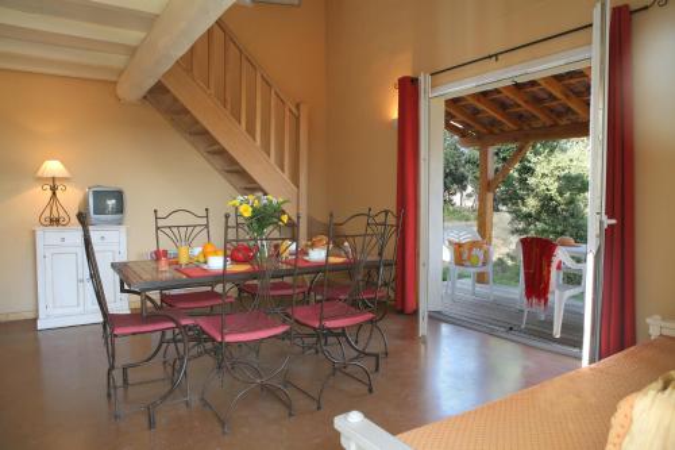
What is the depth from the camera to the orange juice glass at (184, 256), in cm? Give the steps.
Edges: (183, 245), (183, 265)
Actual size across the line of sight ≈ 13.8 cm
Apparent size = 265 - 245 = 20 px
Focal length ≈ 490 px
Depth = focal length * actual size / apparent size = 490 * 13.8 / 20 = 338.1 cm
